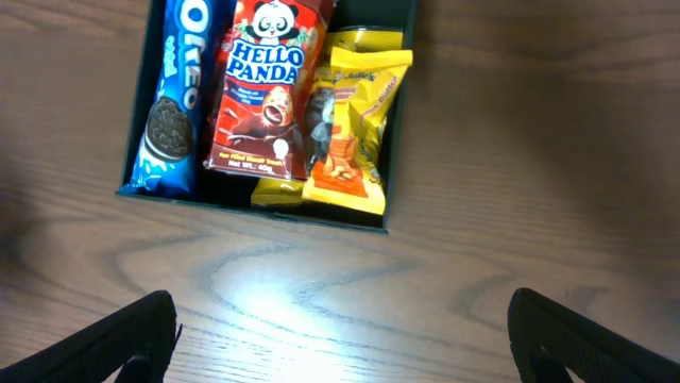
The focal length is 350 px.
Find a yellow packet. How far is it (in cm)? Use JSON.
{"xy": [343, 184], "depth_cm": 24.0}
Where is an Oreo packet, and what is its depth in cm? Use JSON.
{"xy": [197, 17], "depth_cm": 24.9}
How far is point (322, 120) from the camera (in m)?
0.262
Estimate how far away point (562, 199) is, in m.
0.300
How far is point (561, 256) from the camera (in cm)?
29.8
